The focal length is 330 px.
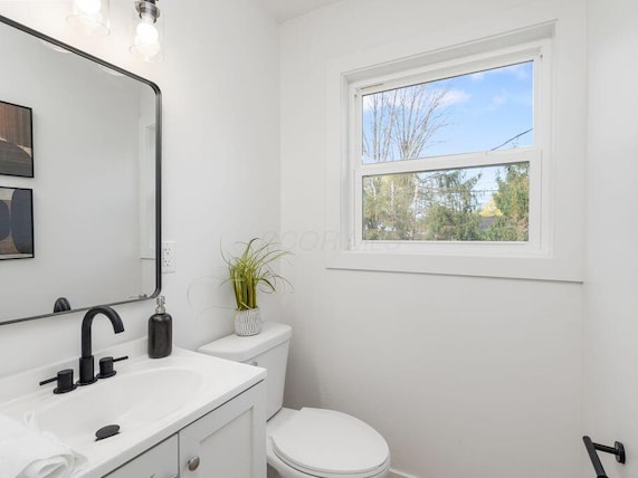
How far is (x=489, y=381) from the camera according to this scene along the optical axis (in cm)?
139

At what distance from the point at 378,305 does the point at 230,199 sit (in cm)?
87

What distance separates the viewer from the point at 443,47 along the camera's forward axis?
4.78 feet

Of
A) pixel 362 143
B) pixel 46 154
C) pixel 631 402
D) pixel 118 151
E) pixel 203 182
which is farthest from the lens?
pixel 362 143

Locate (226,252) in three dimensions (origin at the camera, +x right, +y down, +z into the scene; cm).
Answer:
(-43, 6, 156)

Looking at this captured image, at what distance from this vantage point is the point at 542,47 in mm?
1358

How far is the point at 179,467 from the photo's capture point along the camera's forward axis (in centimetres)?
82

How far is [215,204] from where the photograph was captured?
1.50 metres

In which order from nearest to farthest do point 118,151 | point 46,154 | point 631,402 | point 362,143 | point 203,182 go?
point 631,402 → point 46,154 → point 118,151 → point 203,182 → point 362,143

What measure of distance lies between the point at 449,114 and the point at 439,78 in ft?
0.59

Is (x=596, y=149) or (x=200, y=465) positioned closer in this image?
(x=200, y=465)

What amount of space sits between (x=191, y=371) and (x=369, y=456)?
696 millimetres

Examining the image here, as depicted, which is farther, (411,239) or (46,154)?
(411,239)

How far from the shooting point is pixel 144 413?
3.38 feet

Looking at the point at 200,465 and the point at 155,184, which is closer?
the point at 200,465

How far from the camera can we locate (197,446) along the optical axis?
0.86 m

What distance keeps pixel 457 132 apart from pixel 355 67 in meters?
0.60

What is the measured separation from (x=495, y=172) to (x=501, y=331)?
2.28 feet

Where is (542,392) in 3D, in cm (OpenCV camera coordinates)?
(89, 61, 130)

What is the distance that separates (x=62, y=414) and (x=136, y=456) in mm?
334

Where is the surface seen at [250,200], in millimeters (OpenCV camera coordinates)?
(-341, -194, 1688)

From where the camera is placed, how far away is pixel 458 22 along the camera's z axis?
1424 millimetres

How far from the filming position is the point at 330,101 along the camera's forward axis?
1727 mm
